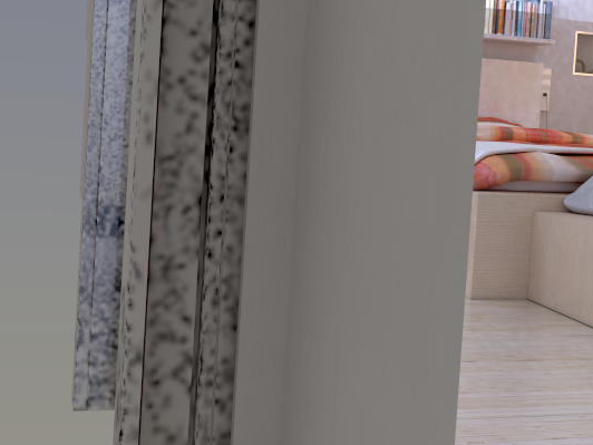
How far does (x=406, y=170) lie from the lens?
29.5 inches

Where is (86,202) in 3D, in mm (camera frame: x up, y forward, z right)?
(40, 1936, -403)

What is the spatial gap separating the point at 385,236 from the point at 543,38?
5.89 m

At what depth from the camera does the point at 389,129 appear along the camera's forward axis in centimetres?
79

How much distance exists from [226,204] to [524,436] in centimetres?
109

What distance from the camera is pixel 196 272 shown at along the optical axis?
1.08m

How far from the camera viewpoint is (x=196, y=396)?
1.11 m

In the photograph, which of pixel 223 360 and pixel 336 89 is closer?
pixel 336 89

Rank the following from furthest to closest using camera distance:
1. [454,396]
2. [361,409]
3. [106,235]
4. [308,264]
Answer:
1. [106,235]
2. [308,264]
3. [361,409]
4. [454,396]

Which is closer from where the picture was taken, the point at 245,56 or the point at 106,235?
the point at 245,56

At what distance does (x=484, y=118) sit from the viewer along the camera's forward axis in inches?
249

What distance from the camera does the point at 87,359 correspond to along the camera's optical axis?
1.98 meters

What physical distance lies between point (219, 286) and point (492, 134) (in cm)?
441

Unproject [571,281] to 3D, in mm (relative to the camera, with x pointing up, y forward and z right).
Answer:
(-187, 3092, 868)

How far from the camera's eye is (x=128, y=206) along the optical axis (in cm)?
103

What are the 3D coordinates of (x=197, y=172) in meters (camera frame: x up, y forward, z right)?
(0.05, 1.07, -0.11)

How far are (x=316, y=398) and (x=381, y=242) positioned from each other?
0.24 meters

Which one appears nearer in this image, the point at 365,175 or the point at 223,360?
the point at 365,175

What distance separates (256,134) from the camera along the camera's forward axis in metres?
1.05

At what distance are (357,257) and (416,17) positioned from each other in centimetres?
23

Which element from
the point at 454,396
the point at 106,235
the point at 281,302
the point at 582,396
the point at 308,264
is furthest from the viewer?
the point at 582,396

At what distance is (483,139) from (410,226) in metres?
4.69

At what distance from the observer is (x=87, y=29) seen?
5904 mm
